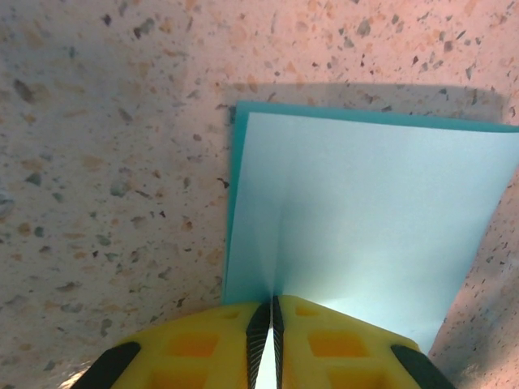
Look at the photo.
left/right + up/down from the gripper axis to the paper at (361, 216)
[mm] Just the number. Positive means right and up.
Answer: 28, 26
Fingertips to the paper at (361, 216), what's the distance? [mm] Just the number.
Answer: 39
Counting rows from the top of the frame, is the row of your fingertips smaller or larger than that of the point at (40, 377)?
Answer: smaller
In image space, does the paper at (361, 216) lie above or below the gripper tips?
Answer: above
